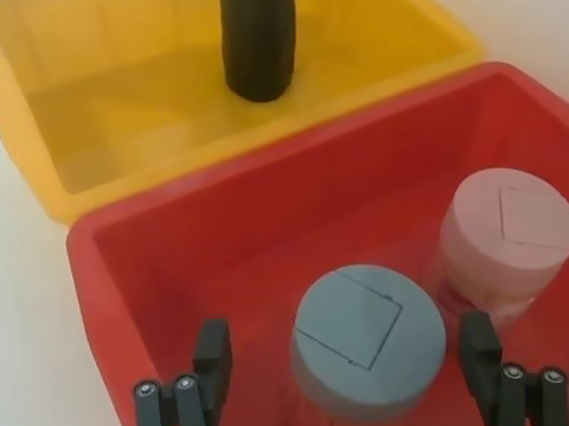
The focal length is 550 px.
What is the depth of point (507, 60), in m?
0.356
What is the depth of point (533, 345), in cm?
26.3
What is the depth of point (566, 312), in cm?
27.5
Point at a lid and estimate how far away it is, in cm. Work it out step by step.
Pixel: (369, 332)
Edges: (353, 419), (383, 269)
Apparent size = √((383 − 353)² + (419 − 269)²) = 153 px
True size ≈ 5.0 cm
Depth = focal length × true size / apparent size = 550 × 5.0 / 153 = 18.0 cm
